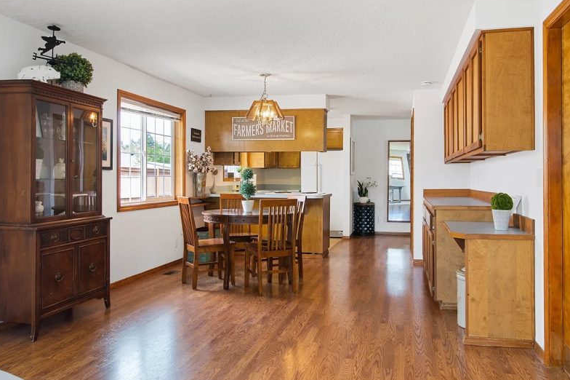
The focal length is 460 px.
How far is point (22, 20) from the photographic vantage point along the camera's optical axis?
3830 mm

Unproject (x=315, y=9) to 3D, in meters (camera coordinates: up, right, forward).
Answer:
(1.38, 0.23, 3.51)

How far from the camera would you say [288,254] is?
5.02m

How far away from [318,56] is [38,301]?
3.36 m

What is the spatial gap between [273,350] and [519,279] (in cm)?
178

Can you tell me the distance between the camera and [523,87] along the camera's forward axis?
124 inches

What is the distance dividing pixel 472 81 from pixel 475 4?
1.97 feet

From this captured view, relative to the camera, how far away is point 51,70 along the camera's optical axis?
3.71 m

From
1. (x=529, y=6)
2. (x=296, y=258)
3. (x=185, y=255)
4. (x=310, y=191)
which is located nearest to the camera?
(x=529, y=6)

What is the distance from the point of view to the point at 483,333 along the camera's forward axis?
3253 millimetres

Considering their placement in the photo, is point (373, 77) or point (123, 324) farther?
point (373, 77)

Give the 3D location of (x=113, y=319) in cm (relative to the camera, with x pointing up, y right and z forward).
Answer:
(-109, -144, 395)

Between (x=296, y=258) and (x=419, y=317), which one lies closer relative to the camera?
(x=419, y=317)

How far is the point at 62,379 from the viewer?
2.78 m

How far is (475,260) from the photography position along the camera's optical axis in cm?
324

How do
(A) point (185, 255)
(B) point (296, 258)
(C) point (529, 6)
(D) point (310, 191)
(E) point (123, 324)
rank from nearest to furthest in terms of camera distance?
(C) point (529, 6) < (E) point (123, 324) < (A) point (185, 255) < (B) point (296, 258) < (D) point (310, 191)

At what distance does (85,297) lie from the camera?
4.02m

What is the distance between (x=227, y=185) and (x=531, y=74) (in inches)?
209

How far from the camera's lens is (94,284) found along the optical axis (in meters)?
4.13

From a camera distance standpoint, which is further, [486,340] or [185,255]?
[185,255]

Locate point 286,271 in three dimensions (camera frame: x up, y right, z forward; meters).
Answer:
(-0.88, 0.02, 5.01)

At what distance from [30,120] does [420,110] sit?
193 inches

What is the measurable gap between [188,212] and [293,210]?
114cm
